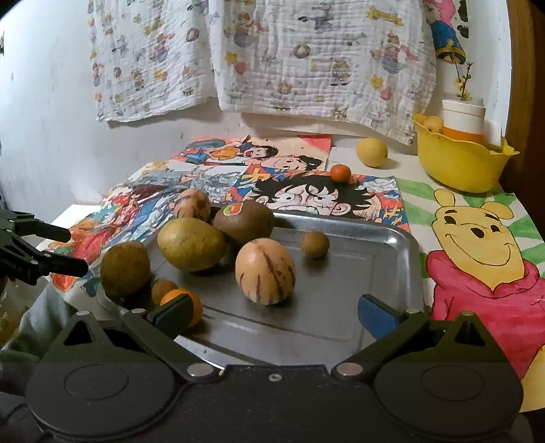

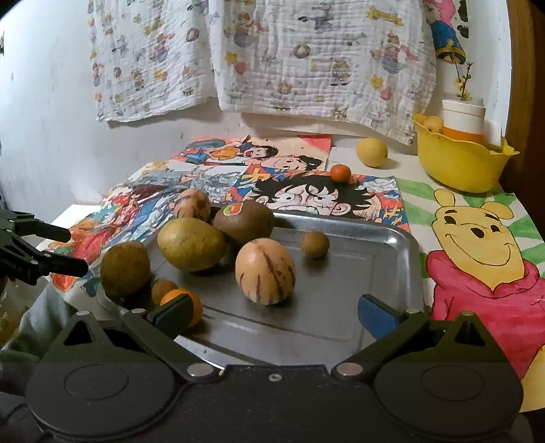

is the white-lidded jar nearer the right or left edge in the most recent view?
right
